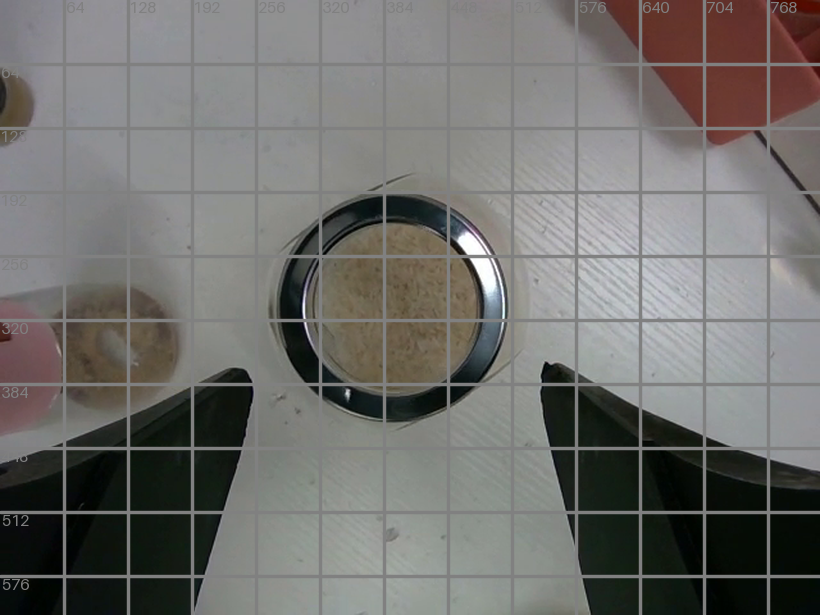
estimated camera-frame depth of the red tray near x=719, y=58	0.210 meters
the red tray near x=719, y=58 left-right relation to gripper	right
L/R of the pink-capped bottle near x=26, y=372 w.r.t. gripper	left
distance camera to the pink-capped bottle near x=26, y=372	0.160 meters
